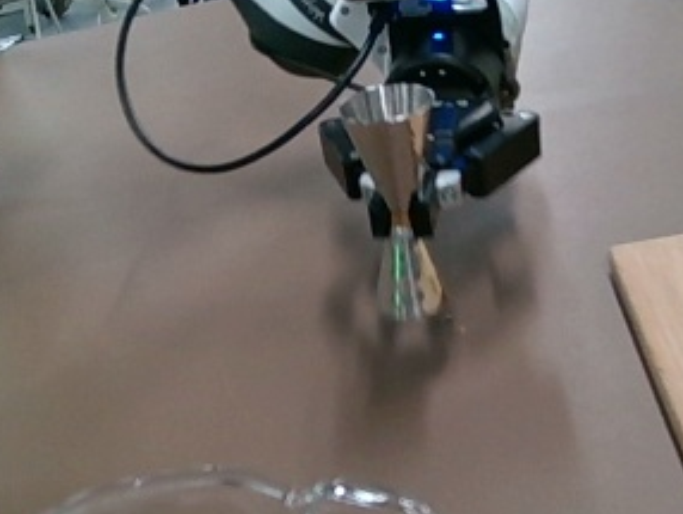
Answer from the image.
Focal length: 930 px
[INFO] the spot at pixel 82,99 distance from lens: 1181 mm
[INFO] the jigger or the spot at pixel 395,355 in front: the jigger
[INFO] estimated depth of the spot at pixel 175,493: 178 mm
